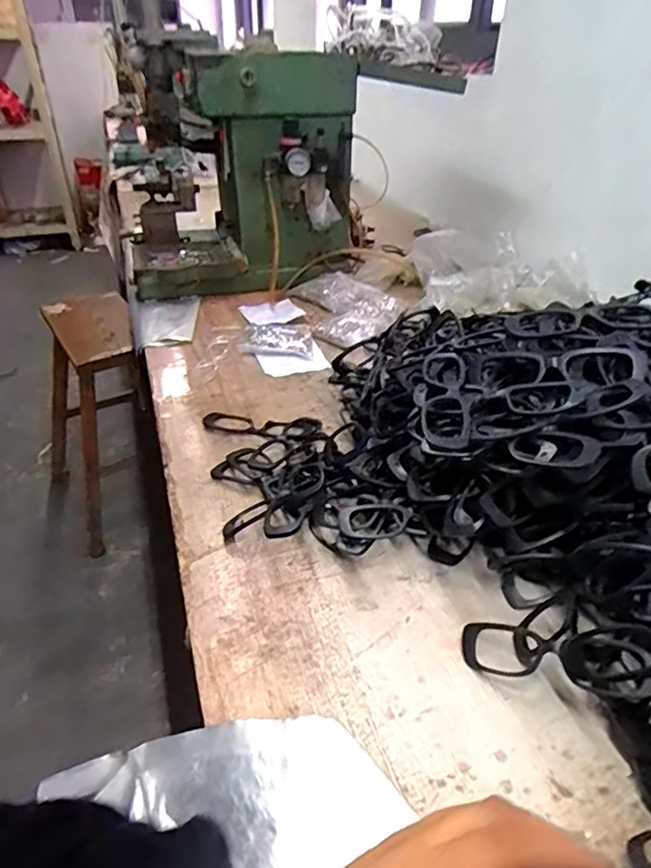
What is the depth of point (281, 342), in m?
1.008
